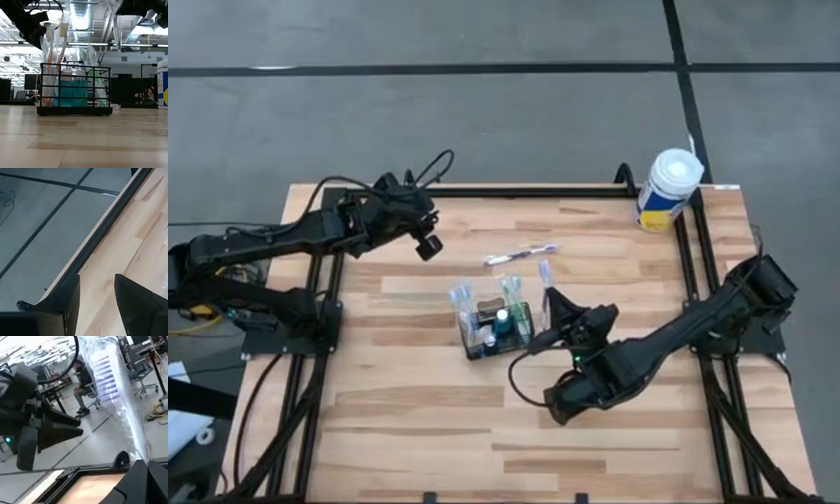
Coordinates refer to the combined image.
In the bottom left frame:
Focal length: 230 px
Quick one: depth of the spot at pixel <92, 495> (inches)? 24 inches.
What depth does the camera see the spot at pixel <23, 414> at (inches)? 14 inches.
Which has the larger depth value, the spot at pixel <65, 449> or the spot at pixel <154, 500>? The spot at pixel <65, 449>.
